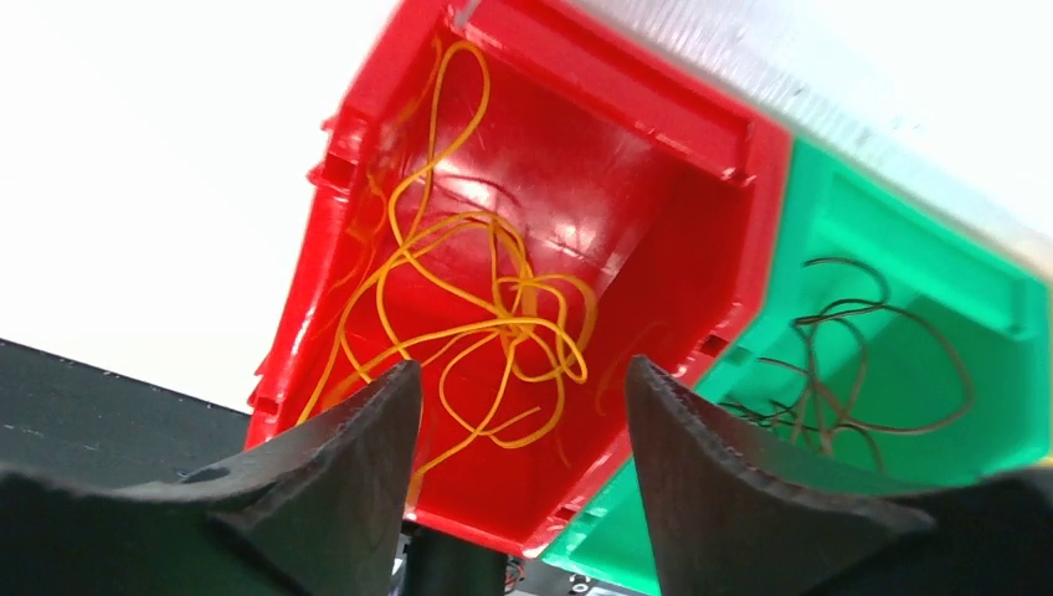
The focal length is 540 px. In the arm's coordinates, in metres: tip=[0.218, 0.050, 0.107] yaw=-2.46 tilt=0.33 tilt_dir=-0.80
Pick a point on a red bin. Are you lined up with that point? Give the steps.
Red bin: pixel (623, 162)
Going straight down, the gripper lands at: (530, 238)
Offset right in the image ≈ 0.036 m
Offset up in the image ≈ 0.033 m
Image right, in the arm's axes = (cos(yaw), sin(yaw)) = (cos(-2.46), sin(-2.46)) = (-0.777, -0.630)
Image up, in the arm's axes = (-sin(yaw), cos(yaw)) = (0.630, -0.777)
Move = offset right × image right + offset up × image up = 0.036 × (-0.777, -0.630) + 0.033 × (0.630, -0.777) = (-0.007, -0.048) m
New position = tip + move = (0.218, 0.050) + (-0.007, -0.048) = (0.211, 0.002) m
Distance to move = √((-0.007)² + (-0.048)²) = 0.049 m
Lined up (within 0.02 m)? 0.049 ≥ 0.02, so no
